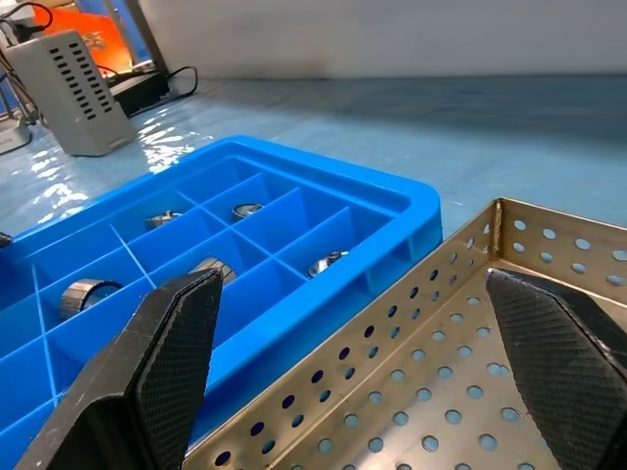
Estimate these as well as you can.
**Estimate how far the surface at (414, 148) lies from the surface at (365, 262) in the physical scene.
[A] 23.4 cm [B] 111.2 cm [C] 51.0 cm**
A

**Quick one: depth of the surface at (414, 148)?
[A] 35.3 cm [B] 103.0 cm [C] 60.3 cm [D] 176.0 cm**
A

**What depth would a depth sensor at the camera report for the surface at (365, 262)?
[A] 21.9 cm [B] 15.3 cm**
B

**Which is the more distant of the surface at (235, 160) and the surface at (334, 433)?
[A] the surface at (334, 433) [B] the surface at (235, 160)**
B

**Estimate the distance from the camera to the surface at (544, 293).
[A] 14.6 cm [B] 4.1 cm [C] 7.8 cm**
C

